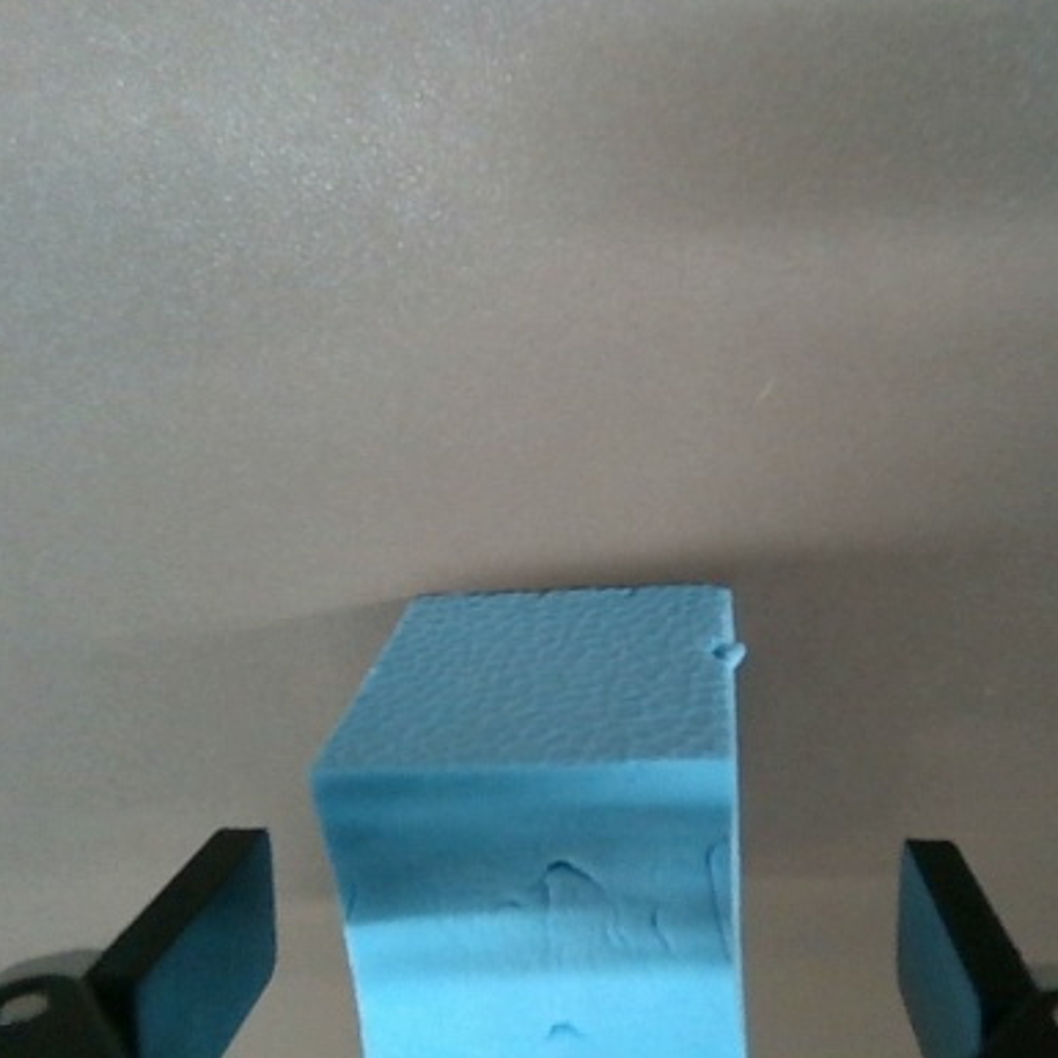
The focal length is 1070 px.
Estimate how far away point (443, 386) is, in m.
0.18
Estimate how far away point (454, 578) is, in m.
0.19
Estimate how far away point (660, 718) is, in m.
0.14
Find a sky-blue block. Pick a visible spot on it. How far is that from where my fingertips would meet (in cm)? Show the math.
Where the fingertips would meet: pixel (587, 901), depth ≈ 16.4 cm
Sky-blue block: pixel (526, 776), depth ≈ 13.6 cm
Forward = object depth − fingertip depth = 13.6 − 16.4 = -2.8 cm
Right of the fingertips ≈ -0.6 cm
Down from the fingertips ≈ -2.7 cm
Total distance = √(forward² + right² + down²) = √((-2.8)² + (-0.6)² + (-2.7)²) = 3.9 cm
